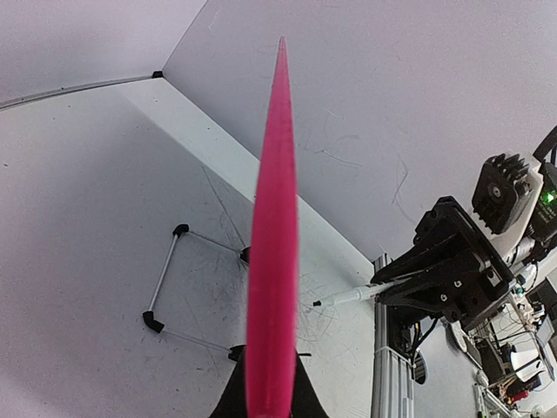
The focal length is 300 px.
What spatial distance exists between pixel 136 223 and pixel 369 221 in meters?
0.546

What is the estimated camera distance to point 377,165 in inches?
25.29

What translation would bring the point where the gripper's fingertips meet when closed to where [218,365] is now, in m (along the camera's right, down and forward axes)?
(-0.059, 0.126, 0.196)

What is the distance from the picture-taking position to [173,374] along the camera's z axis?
25.1cm

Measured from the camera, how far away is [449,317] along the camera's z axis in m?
0.212

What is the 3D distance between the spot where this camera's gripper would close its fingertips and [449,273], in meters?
0.158

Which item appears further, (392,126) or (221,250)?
(392,126)

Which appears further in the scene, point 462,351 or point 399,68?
point 462,351

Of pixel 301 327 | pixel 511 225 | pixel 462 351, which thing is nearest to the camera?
pixel 511 225

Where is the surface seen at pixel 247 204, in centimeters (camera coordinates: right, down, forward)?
(-4.2, 0.1, 53.4)

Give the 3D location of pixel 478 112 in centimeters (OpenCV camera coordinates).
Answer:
(45.6, -20.0, 52.2)

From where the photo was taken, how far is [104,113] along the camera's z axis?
0.435 m

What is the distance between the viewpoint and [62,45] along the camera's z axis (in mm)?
340

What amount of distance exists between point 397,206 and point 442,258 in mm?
499

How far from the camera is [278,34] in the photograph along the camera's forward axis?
22.94 inches

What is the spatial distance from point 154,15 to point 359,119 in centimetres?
48.9

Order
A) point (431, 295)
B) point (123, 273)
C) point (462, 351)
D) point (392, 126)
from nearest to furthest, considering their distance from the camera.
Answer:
point (431, 295), point (123, 273), point (392, 126), point (462, 351)

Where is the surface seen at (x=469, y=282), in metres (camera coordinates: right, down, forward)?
(0.155, 0.062, 0.191)

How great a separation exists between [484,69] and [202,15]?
659mm

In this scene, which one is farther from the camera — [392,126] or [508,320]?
[508,320]

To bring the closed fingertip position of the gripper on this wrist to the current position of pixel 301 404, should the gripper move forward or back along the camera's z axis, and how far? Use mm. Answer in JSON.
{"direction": "back", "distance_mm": 33}

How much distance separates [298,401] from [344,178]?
647mm

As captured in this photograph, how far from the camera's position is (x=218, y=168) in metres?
0.554

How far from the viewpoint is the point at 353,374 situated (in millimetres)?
406

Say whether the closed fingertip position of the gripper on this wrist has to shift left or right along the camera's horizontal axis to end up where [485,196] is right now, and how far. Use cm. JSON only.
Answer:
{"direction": "right", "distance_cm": 14.8}

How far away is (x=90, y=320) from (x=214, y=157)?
39.8cm

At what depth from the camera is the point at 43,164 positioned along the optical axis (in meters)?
0.295
